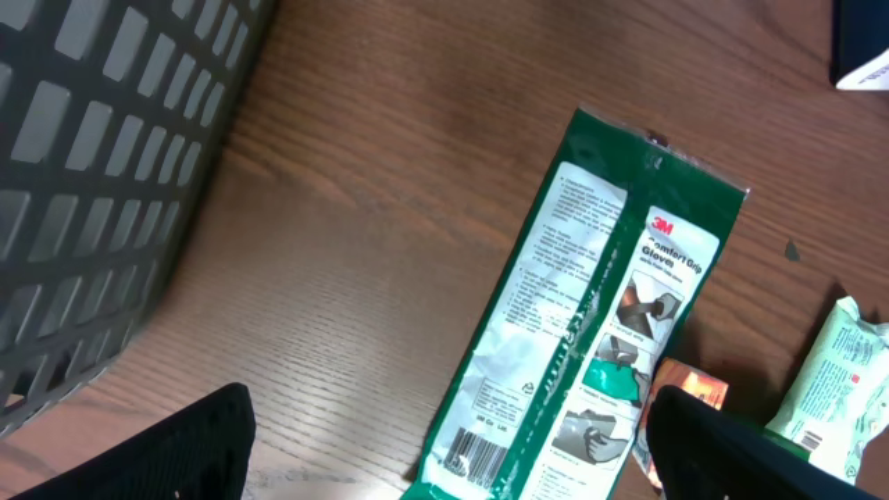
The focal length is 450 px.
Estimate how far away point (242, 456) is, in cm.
9.5
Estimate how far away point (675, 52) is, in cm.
32.1
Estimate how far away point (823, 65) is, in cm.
32.7
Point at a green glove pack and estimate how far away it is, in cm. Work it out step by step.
Location: (634, 214)
Opposite edges: (490, 300), (652, 373)
Span in pixels = sqrt((652 - 490)^2 + (373 - 300)^2) = 178 px
Physical span ≈ 12.2 cm
Depth = focal length * physical span / span in pixels = 450 * 12.2 / 178 = 30.8 cm
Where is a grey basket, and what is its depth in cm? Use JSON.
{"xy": [125, 68], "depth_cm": 16.8}
